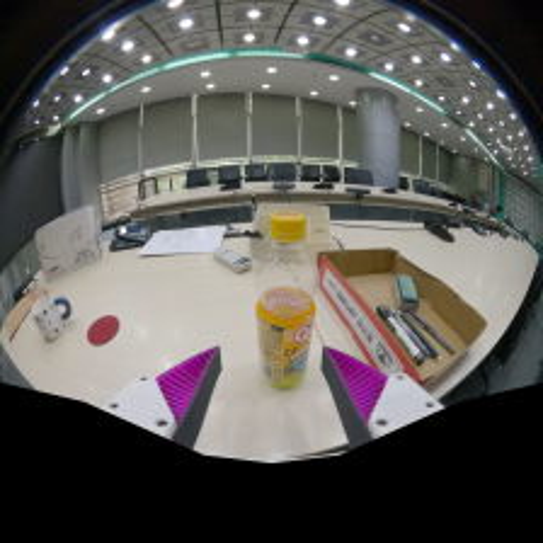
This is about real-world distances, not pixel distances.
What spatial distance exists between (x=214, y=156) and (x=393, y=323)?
538.4cm

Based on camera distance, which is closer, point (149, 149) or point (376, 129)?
point (376, 129)

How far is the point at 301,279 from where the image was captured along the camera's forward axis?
174 millimetres

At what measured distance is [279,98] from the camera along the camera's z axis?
4.220 m

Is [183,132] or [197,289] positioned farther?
[183,132]

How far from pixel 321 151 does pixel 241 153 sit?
2.324 m

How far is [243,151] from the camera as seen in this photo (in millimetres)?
4706

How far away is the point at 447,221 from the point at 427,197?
6.930ft

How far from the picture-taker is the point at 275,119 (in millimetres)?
4520

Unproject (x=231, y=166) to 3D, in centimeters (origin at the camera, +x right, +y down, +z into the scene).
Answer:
(-94.4, -245.6, 448.1)

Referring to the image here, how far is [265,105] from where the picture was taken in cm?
423.6

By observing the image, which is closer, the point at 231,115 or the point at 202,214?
the point at 202,214

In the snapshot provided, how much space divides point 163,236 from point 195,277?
36.9 centimetres

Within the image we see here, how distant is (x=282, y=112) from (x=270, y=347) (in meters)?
6.038

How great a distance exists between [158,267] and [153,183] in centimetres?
503.0

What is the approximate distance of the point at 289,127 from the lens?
15.493 ft

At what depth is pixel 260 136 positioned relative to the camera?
15.271ft

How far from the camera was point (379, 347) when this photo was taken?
25.4 centimetres

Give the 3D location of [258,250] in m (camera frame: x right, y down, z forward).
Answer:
(-0.037, -0.054, 0.572)

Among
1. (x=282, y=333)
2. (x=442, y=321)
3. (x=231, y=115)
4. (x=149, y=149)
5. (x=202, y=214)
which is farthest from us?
(x=231, y=115)

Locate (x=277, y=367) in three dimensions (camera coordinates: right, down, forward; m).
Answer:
(0.006, 0.107, 0.219)

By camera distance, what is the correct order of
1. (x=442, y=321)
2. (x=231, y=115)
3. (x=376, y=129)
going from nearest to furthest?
(x=442, y=321), (x=376, y=129), (x=231, y=115)

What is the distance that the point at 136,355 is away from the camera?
277 millimetres
